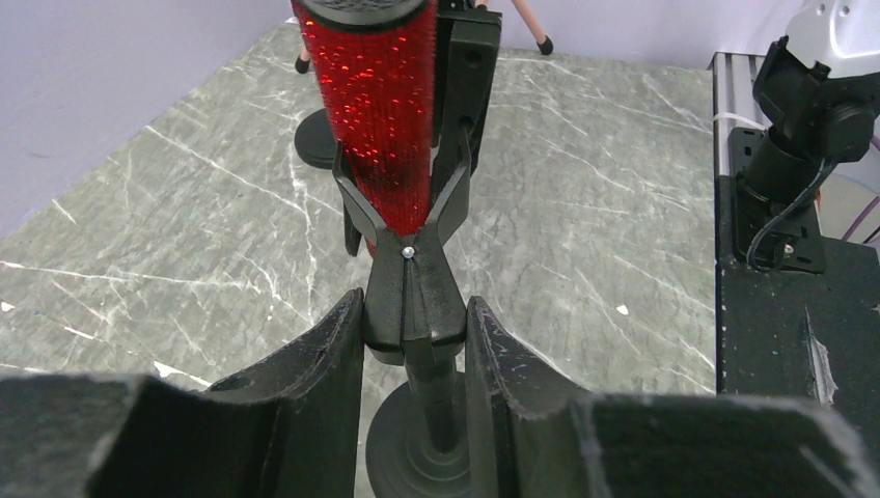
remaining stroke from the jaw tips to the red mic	4.2 cm
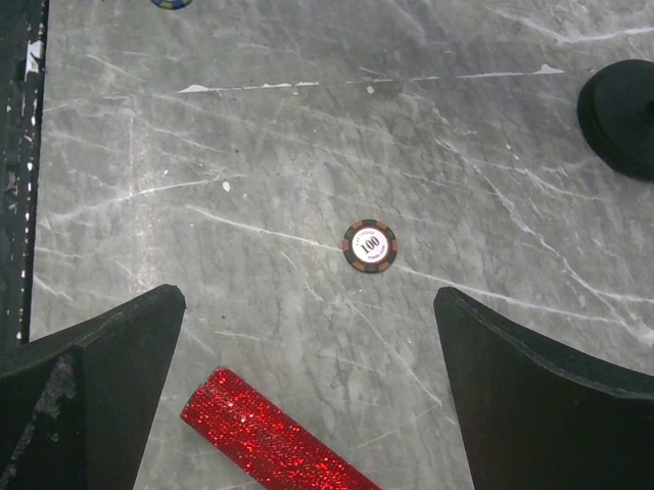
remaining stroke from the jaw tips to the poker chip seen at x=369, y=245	12.5 cm
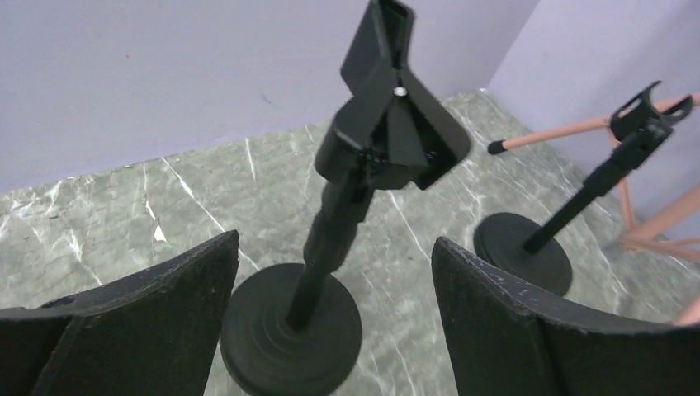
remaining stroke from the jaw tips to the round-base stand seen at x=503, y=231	14.9 cm
